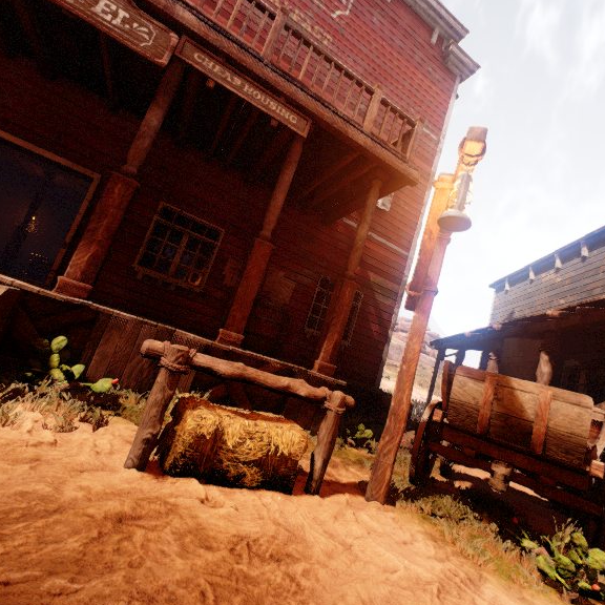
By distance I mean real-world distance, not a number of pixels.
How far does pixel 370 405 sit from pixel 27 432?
335 inches

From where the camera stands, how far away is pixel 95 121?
668 centimetres

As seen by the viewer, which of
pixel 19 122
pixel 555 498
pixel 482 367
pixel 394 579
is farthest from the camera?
pixel 482 367

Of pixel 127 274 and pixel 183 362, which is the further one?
pixel 127 274

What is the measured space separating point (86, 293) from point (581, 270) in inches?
493

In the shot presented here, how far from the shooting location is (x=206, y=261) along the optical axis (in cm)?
766

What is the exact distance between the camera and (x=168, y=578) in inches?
61.0

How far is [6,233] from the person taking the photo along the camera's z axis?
51.1 ft

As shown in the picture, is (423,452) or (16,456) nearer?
(16,456)

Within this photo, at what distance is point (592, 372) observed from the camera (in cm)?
838

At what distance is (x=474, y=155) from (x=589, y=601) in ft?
11.6

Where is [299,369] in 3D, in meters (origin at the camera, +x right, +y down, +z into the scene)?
(-0.03, 1.01, 5.14)

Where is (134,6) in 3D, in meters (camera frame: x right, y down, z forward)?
(-1.98, -3.51, 4.02)

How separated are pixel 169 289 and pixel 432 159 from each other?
28.7 ft

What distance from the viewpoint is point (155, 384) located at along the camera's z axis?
257 centimetres

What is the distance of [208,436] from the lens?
8.52 feet

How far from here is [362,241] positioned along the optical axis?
5950 millimetres

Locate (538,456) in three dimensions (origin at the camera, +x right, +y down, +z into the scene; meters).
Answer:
(2.18, 1.42, 3.04)

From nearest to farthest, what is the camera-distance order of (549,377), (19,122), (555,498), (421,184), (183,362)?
(183,362) < (555,498) < (19,122) < (549,377) < (421,184)

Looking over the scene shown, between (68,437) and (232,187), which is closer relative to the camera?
(68,437)

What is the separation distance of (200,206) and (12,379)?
200 inches

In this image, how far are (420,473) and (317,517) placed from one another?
2116 mm

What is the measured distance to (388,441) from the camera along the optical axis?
3368 millimetres
